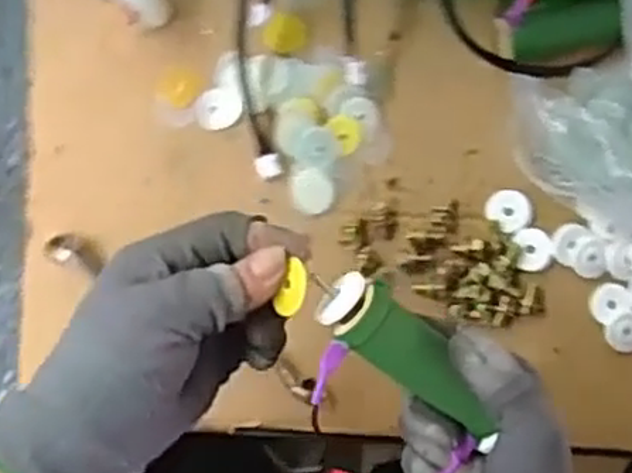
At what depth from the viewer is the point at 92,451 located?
1.192ft

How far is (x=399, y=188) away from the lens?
0.58 meters

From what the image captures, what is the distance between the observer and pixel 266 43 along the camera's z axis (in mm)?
594

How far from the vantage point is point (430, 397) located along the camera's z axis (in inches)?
16.02

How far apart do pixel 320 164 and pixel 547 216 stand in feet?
0.50

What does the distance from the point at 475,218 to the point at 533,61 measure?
103 millimetres

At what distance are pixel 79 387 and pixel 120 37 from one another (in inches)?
11.82

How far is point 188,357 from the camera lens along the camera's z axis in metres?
0.38

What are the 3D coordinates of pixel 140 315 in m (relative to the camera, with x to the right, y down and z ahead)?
(-0.067, 0.032, 0.368)

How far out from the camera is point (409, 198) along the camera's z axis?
57.6 centimetres

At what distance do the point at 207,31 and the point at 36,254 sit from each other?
17.6cm

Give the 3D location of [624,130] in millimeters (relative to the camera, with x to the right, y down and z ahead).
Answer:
(195, -68, 552)

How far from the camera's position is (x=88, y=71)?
1.970ft

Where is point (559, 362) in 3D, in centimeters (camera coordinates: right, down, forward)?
(16.0, 8.2, 57.0)

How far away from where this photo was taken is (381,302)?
0.38m

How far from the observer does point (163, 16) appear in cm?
58.6

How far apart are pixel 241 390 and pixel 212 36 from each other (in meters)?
0.23
